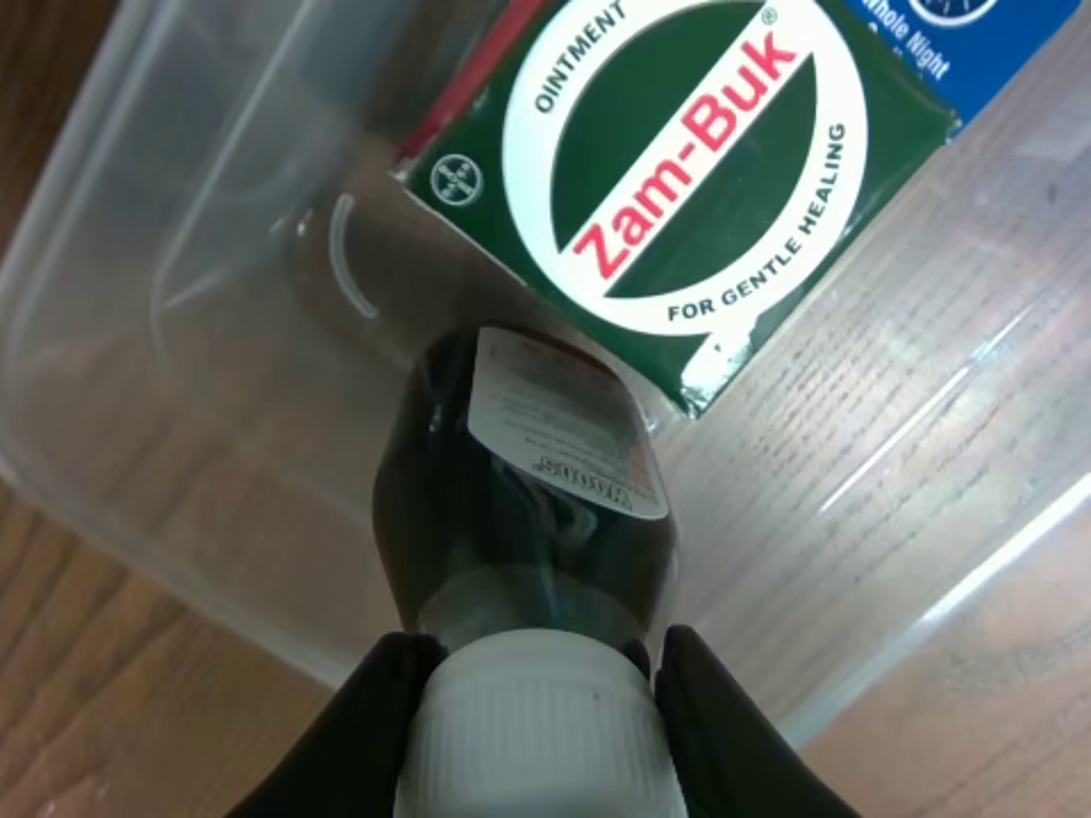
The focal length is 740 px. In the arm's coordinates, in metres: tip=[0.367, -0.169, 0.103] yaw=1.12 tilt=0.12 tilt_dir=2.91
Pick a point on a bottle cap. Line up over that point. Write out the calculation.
Bottle cap: at (537, 739)
Spot straight below the gripper: (522, 400)
Offset right in the image: about 0.004 m
Offset up in the image: about 0.008 m (measured parallel to the ground, though from here the point appears below the landing spot)
Image right, in the arm's axes = (cos(yaw), sin(yaw)) = (cos(1.12), sin(1.12)) = (0.436, 0.900)
Image up, in the arm's axes = (-sin(yaw), cos(yaw)) = (-0.900, 0.436)
Move = offset right * image right + offset up * image up = 0.004 * (0.436, 0.900) + 0.008 * (-0.900, 0.436) = (-0.005, 0.007) m
Target = tip + move = (0.367, -0.169) + (-0.005, 0.007) = (0.362, -0.162) m
Distance to move = sqrt((-0.005)^2 + 0.007^2) = 0.009 m
Lined up to begin with (within 0.02 m)? 0.009 < 0.02, so yes
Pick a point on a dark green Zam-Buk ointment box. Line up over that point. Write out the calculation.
Dark green Zam-Buk ointment box: at (683, 144)
Spot straight below the gripper: (522, 400)
Offset right in the image: about 0.024 m
Offset up in the image: about 0.065 m
Image right, in the arm's axes = (cos(yaw), sin(yaw)) = (cos(1.12), sin(1.12)) = (0.436, 0.900)
Image up, in the arm's axes = (-sin(yaw), cos(yaw)) = (-0.900, 0.436)
Move = offset right * image right + offset up * image up = 0.024 * (0.436, 0.900) + 0.065 * (-0.900, 0.436) = (-0.048, 0.050) m
Target = tip + move = (0.367, -0.169) + (-0.048, 0.050) = (0.319, -0.119) m
Distance to move = sqrt((-0.048)^2 + 0.050^2) = 0.069 m
Lined up to begin with (within 0.02 m)? 0.069 >= 0.02, so no
